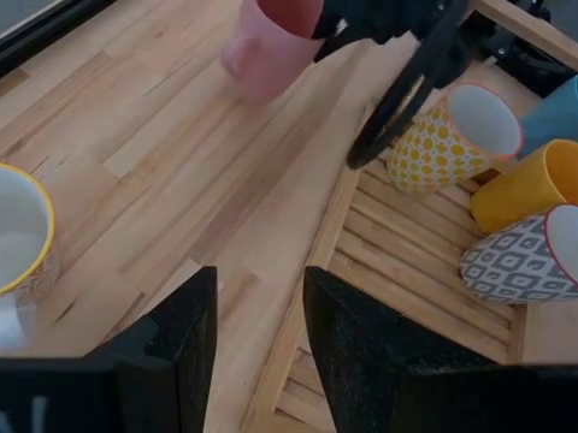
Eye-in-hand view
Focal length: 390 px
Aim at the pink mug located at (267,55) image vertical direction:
Up.
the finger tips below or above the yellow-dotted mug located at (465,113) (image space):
Below.
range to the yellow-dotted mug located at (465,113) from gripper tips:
14.8 inches.
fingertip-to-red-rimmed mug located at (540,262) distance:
13.6 inches.
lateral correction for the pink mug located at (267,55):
Right.
